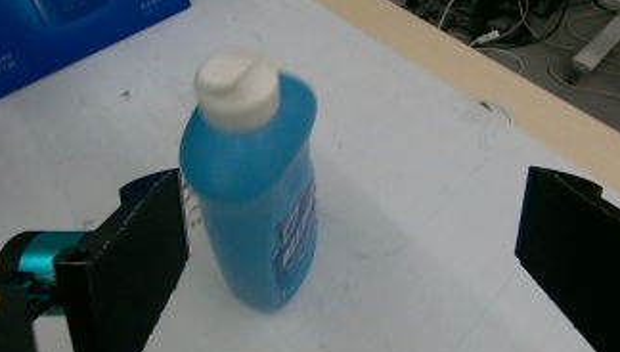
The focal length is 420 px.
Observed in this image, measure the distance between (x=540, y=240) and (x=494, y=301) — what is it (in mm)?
233

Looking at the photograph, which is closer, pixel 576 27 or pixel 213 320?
pixel 213 320

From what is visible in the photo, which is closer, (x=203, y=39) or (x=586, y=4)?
(x=203, y=39)

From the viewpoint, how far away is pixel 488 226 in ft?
1.091

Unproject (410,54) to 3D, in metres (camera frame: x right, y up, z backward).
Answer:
(0.114, 0.138, -0.467)

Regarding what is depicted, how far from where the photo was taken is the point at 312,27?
0.474m

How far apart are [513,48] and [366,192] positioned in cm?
153.8

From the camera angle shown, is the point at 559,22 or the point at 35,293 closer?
the point at 35,293

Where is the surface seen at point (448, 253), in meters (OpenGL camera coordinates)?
(0.106, -0.059, -0.321)

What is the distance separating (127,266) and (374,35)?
1.500 ft

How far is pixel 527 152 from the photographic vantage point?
1.228 ft

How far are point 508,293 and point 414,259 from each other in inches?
2.73

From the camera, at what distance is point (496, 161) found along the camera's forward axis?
368mm

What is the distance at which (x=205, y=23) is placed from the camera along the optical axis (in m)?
0.479

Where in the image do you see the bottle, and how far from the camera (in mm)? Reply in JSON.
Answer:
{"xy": [257, 194], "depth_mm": 185}

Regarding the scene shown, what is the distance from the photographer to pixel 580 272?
0.269 ft

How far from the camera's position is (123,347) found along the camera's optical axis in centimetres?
7.4

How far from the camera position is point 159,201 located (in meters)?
0.089
